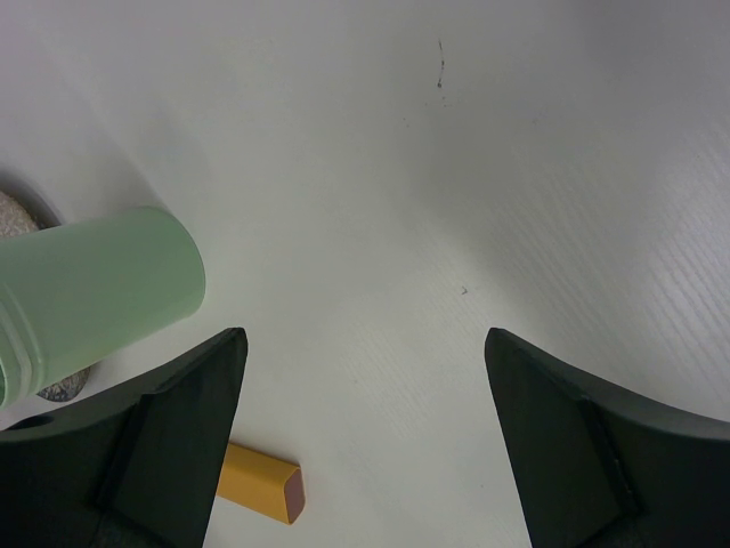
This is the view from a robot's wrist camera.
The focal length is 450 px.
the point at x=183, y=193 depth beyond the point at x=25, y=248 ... 8 centimetres
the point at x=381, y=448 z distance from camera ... 35 centimetres
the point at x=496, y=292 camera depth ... 27 centimetres
